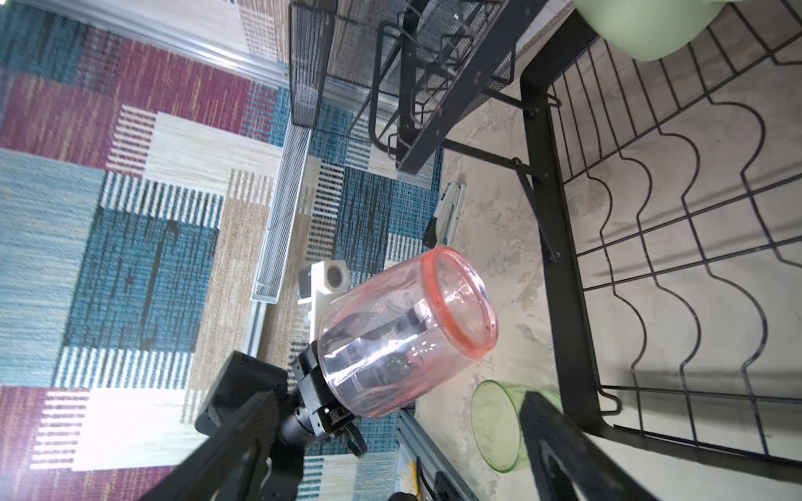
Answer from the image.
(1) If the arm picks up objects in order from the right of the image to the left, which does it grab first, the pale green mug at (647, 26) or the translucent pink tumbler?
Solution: The pale green mug.
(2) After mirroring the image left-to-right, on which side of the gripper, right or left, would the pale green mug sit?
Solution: Left.
